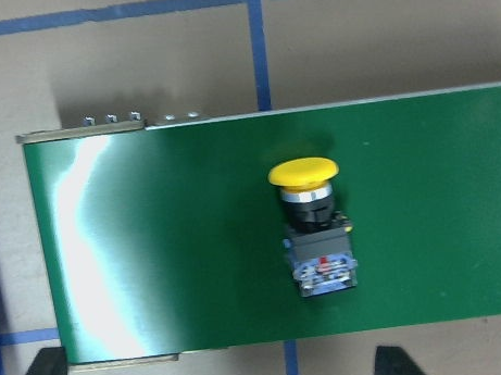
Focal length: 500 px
How much does the wrist need to advance for the fingertips to be even with the yellow button at pixel <314, 230> in cm? Digits only.
14.8

The yellow button at pixel <314, 230>, relative to the gripper: left side or right side?
right

In the wrist cam, what up/down offset separates the end effector's pointing axis from the yellow button at pixel <314, 230> in cm?
0.8 up

